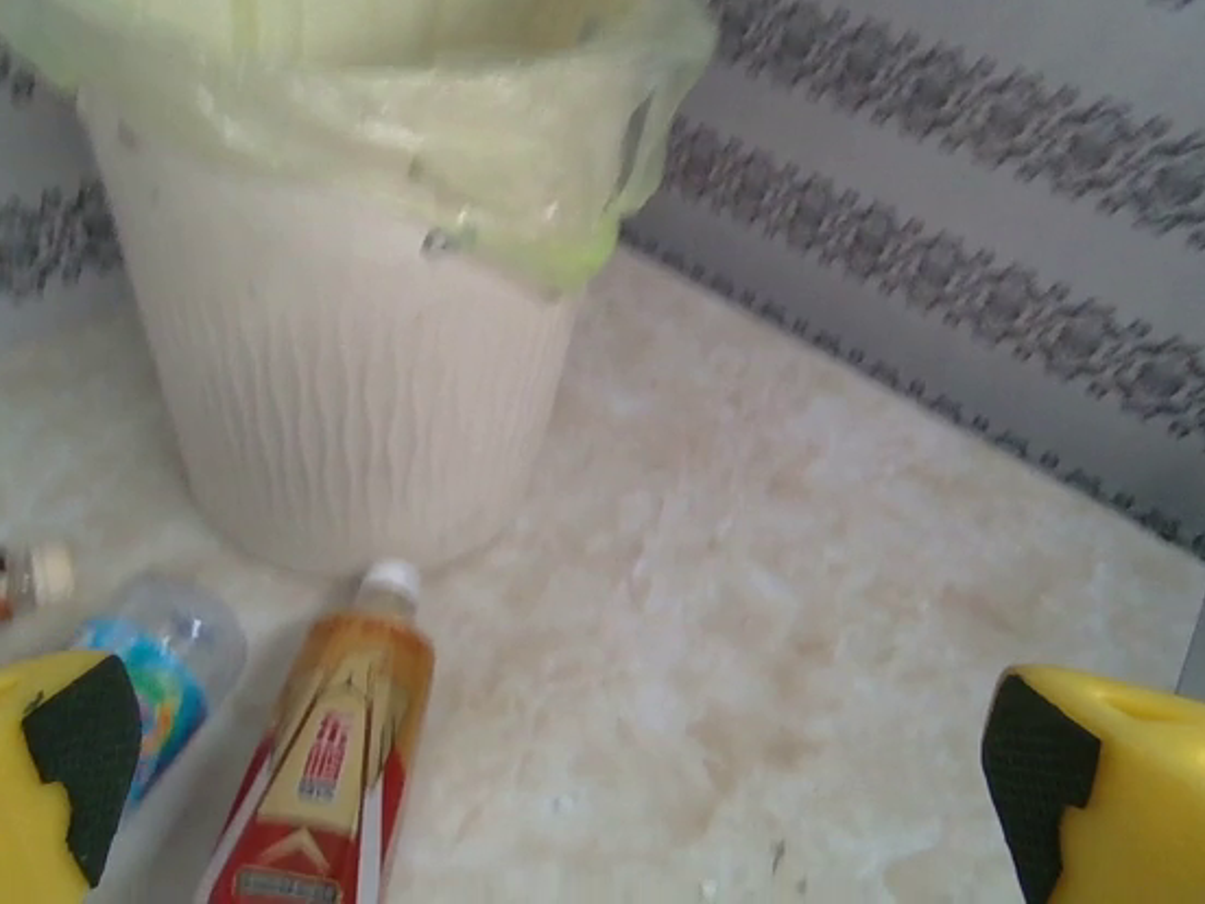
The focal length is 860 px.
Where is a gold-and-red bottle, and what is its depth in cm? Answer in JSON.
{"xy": [313, 822], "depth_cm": 31.8}
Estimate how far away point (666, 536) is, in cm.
54.1
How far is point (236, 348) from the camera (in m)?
0.369
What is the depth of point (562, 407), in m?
0.625
